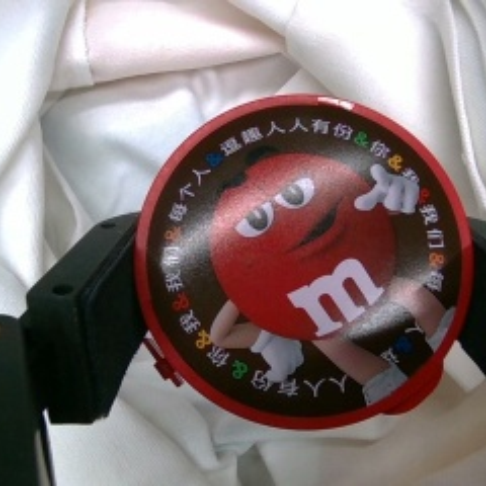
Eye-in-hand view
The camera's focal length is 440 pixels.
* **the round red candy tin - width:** 2 in
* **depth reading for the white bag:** 7 in
